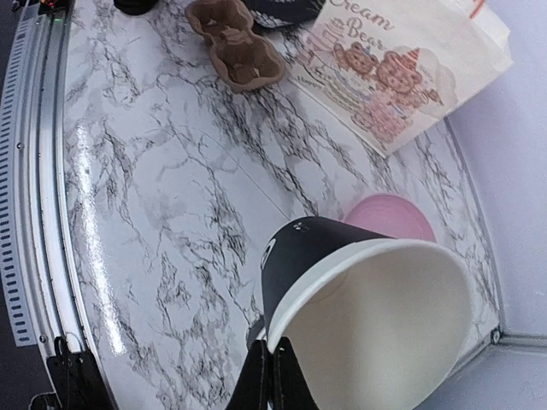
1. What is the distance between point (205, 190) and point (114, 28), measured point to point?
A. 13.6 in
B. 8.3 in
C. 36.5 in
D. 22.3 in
A.
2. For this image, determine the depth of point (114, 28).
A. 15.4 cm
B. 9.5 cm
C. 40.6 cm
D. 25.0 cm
C.
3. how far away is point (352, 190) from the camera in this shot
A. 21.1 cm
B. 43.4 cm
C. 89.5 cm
B.
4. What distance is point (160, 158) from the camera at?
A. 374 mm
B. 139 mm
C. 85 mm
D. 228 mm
A.
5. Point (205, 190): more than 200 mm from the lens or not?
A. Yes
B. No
A.
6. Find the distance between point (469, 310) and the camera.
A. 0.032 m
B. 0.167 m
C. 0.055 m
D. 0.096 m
D.
